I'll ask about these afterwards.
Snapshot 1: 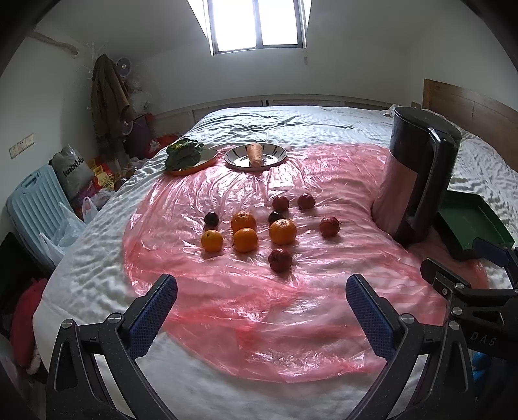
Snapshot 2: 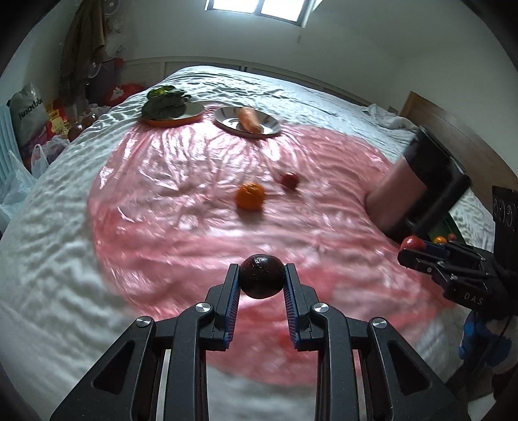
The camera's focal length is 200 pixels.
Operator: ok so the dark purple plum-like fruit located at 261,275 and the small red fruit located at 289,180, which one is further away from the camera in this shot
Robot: the small red fruit
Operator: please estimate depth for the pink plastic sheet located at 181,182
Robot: 287 millimeters
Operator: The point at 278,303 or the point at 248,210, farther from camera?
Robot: the point at 248,210
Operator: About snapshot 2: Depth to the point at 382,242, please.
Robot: 311 millimeters
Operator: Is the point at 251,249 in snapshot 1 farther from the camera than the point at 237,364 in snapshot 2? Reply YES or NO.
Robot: YES
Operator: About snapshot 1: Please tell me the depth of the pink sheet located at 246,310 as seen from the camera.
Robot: 215 millimeters
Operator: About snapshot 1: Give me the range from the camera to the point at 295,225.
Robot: 322 millimeters
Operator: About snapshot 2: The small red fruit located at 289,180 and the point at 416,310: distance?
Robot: 308 millimeters
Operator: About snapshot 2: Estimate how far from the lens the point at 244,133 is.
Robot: 441 millimeters
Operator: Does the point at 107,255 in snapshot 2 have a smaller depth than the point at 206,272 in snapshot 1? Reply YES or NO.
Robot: YES
